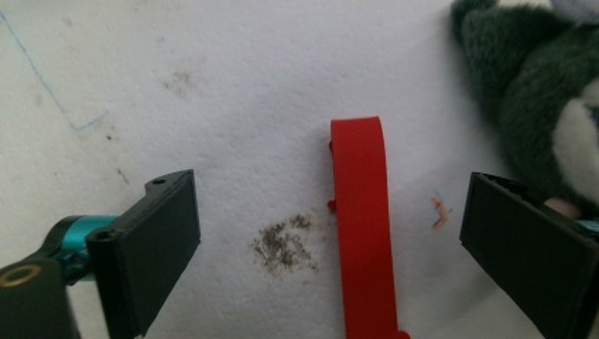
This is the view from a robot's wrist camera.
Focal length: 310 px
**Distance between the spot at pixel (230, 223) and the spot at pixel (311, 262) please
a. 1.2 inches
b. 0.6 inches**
a

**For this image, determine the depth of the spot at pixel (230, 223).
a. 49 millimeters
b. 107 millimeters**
b

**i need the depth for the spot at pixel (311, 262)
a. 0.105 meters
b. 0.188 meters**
a

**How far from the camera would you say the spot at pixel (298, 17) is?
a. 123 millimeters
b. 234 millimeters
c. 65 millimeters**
a

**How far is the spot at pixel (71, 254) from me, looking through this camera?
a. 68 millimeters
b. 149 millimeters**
a

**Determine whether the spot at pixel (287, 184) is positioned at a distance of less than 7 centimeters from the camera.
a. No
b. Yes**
a

